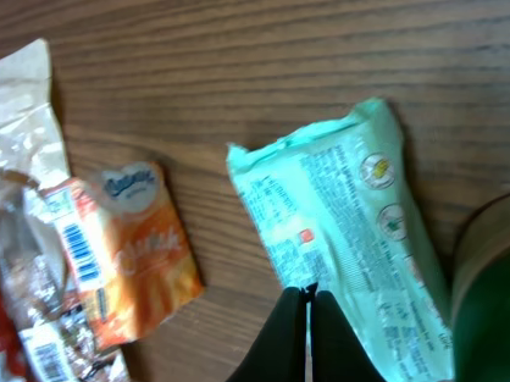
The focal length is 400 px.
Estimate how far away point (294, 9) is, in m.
0.18
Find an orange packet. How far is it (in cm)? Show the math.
Position in the image: (116, 221)
Edge pixels: (100, 173), (154, 327)
Size in the image = √((154 - 100)² + (327 - 173)²) = 163 px
Actual size ≈ 7.3 cm
Distance = focal length × actual size / size in the image = 400 × 7.3 / 163 = 17.9 cm
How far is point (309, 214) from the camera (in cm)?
15.8
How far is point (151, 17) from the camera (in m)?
0.21
